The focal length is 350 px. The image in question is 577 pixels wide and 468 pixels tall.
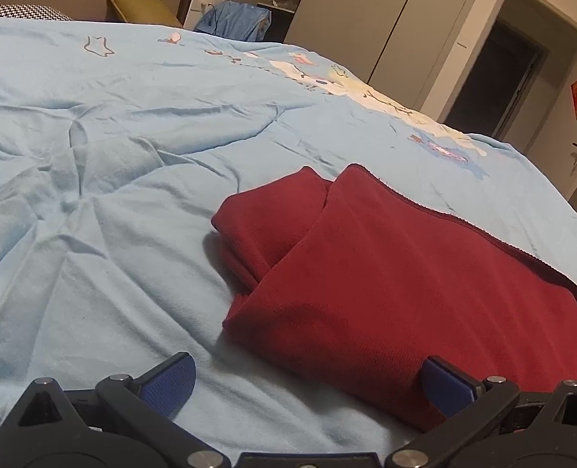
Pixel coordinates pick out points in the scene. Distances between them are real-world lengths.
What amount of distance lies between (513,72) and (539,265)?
4.463m

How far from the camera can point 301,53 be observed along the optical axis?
151.8 centimetres

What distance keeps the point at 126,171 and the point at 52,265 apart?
94mm

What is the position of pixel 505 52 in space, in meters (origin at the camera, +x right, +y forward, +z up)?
(2.615, 3.304, 2.365)

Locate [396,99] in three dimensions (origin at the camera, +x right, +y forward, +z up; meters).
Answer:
(0.874, 2.681, 1.146)

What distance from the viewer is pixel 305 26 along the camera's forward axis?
103.86 inches

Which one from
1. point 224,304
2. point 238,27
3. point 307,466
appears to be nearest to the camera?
point 307,466

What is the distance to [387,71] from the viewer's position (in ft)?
8.522

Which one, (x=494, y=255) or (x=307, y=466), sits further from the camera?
(x=494, y=255)

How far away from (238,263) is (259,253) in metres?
0.014

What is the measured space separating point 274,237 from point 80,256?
11.2 centimetres

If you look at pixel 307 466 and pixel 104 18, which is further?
pixel 104 18

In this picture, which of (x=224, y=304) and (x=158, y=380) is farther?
(x=224, y=304)

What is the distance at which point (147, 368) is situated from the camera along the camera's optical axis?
5.15 inches

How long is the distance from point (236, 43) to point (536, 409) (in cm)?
138.5

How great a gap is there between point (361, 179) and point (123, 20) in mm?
1619

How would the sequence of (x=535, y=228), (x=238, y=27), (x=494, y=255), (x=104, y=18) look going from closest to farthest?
(x=494, y=255), (x=535, y=228), (x=104, y=18), (x=238, y=27)

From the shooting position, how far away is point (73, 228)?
0.539 ft

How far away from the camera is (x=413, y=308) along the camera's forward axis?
7.35 inches

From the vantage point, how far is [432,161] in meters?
0.651

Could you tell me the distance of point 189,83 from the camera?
511 mm

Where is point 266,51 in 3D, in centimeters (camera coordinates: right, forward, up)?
(-10.0, 131.4, 76.6)

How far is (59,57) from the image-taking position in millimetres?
410
